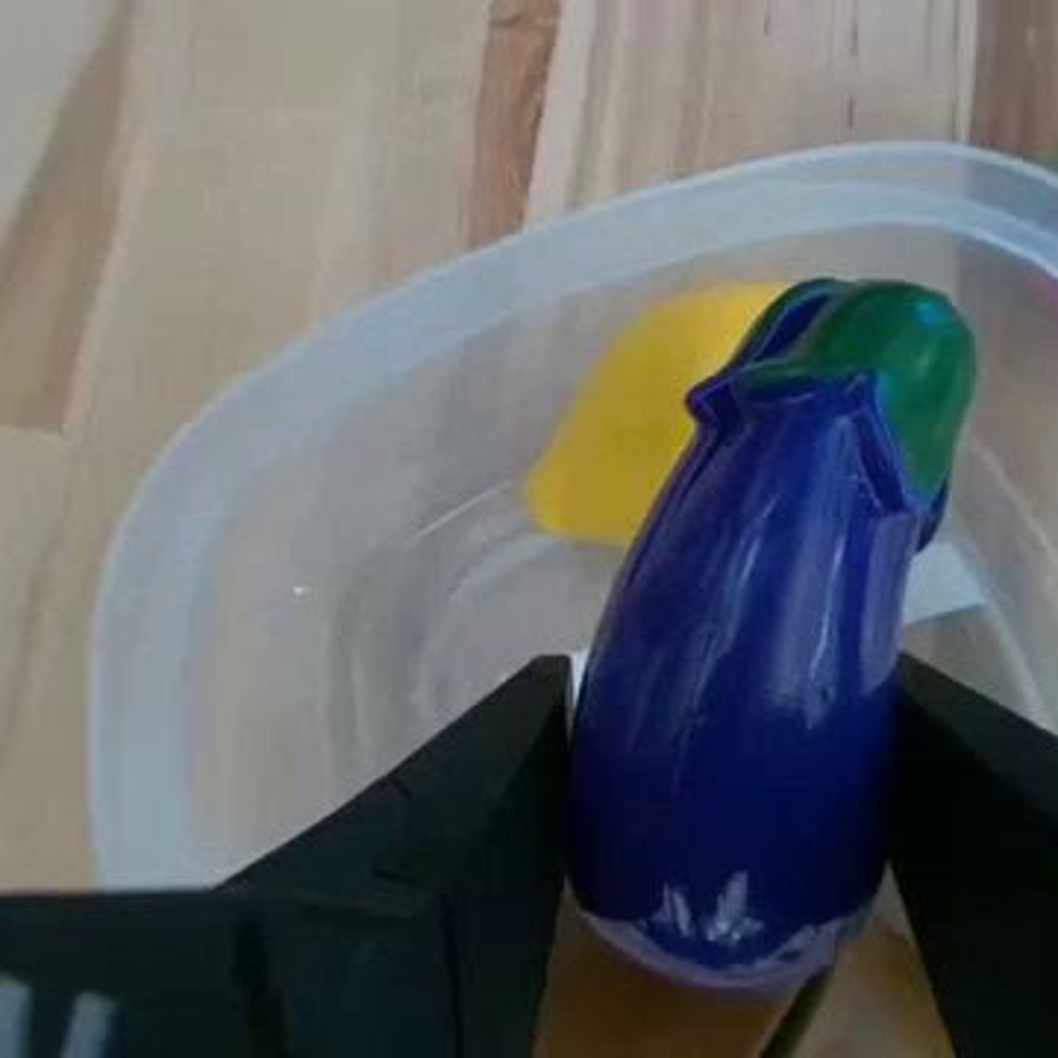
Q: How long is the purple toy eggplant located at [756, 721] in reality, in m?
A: 0.071 m
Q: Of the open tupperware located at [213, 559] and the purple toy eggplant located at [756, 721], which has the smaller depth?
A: the purple toy eggplant
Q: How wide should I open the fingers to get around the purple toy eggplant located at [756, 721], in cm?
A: 2.8 cm
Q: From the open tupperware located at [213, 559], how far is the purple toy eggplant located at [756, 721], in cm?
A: 13.9 cm
